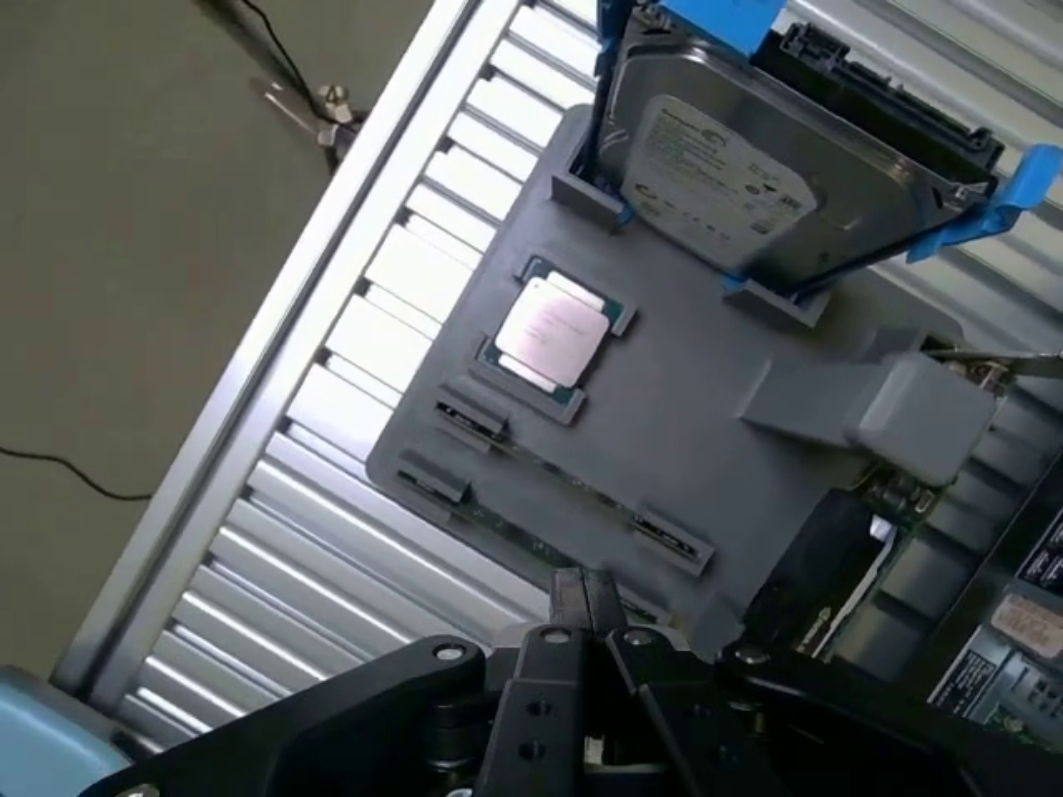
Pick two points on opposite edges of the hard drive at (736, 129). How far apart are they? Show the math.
Physical size ≈ 9.8 cm
Edge pixels: (619, 59), (913, 236)
Apparent size = √((913 - 619)² + (236 - 59)²) = 343 px
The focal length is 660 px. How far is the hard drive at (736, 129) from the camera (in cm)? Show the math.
Distance = focal length · physical size / apparent size = 660 · 9.8 / 343 = 18.9 cm
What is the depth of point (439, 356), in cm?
31.4
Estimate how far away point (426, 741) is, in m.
0.096
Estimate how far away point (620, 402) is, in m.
0.312
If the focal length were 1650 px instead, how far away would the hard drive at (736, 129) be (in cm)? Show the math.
Distance = focal length · physical size / apparent size = 1650 · 9.8 / 343 = 47.1 cm
